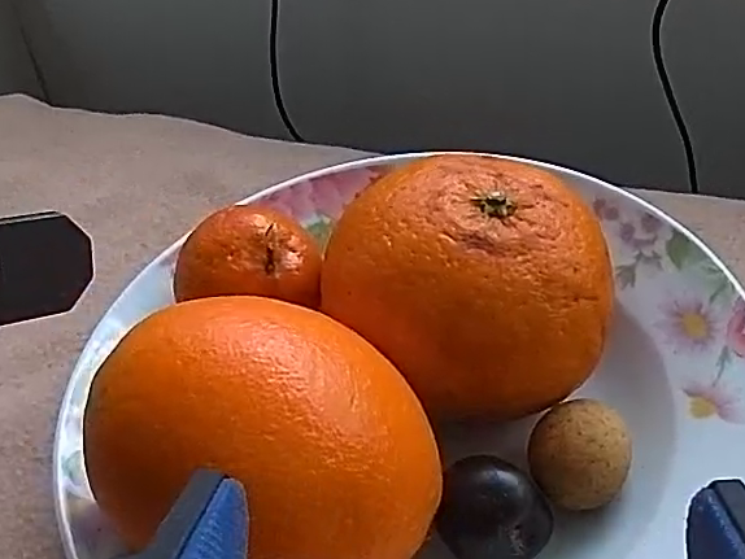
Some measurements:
Operator: Looking at this photo's reflection in a mirror, which side of the picture is the small tan fruit seen at x=582, y=457 on, left or right? Answer in JSON.
Robot: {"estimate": "left"}
Operator: If you kept only the pixel columns with index above width / 2, would the small tan fruit seen at x=582, y=457 still be visible? Answer in JSON.
Robot: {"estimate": "yes"}
